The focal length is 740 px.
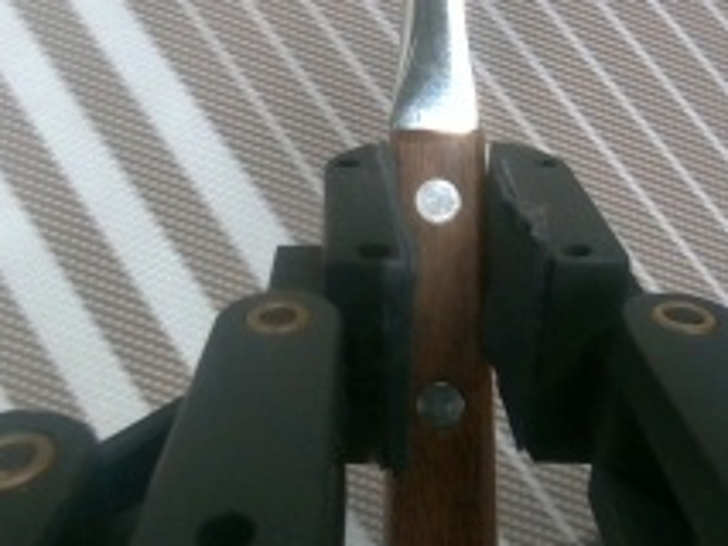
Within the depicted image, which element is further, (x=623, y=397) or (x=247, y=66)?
(x=247, y=66)

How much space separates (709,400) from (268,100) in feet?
0.444

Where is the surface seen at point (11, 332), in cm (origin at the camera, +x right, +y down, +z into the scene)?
(-7.5, 1.3, 16.1)

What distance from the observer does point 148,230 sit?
169mm

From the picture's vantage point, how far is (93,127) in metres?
0.175

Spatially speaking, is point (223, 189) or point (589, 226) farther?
point (223, 189)

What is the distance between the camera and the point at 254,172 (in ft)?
0.569

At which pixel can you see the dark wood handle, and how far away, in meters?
(442, 366), 0.099 meters

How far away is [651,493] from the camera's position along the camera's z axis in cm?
7.7

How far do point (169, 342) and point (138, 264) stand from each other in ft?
0.064

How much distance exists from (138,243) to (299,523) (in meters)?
0.125

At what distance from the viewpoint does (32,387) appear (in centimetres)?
15.7

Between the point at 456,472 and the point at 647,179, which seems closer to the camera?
the point at 456,472

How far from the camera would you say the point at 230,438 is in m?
0.063

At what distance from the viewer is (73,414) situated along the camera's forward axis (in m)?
0.156

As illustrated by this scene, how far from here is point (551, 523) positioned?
6.07 inches

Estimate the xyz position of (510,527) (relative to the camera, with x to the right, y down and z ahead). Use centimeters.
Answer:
(3.1, 5.3, 15.4)
